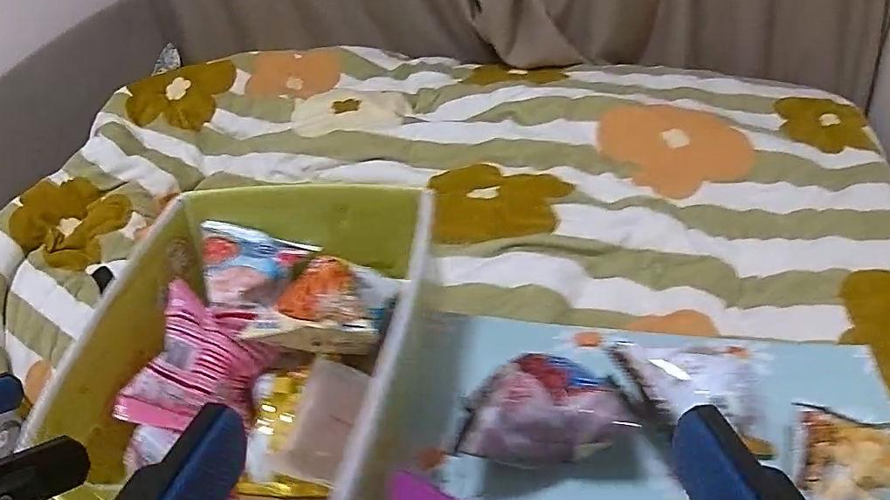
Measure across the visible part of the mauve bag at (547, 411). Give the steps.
Real size ≈ 7.5 cm
Edges: (532, 467), (562, 357)
Apparent size = √((562 - 532)² + (467 - 357)²) = 114 px
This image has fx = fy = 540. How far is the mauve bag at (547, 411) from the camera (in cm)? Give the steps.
Depth = focal length · real size / apparent size = 540 · 7.5 / 114 = 35.5 cm
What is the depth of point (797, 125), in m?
0.92
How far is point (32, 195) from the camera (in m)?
0.87
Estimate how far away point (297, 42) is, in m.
1.46
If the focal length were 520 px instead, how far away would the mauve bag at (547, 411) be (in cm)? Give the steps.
Depth = focal length · real size / apparent size = 520 · 7.5 / 114 = 34.2 cm
